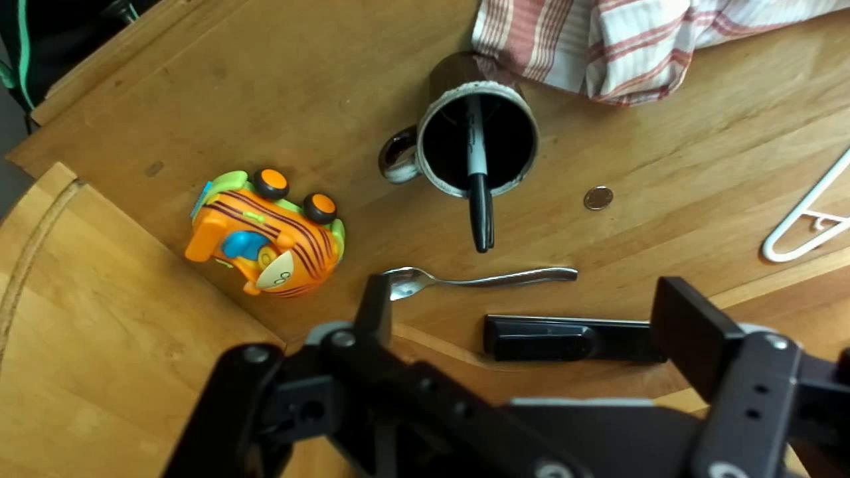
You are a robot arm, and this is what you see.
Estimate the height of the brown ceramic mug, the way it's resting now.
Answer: Approx. 87 mm
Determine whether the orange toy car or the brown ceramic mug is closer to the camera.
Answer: The brown ceramic mug
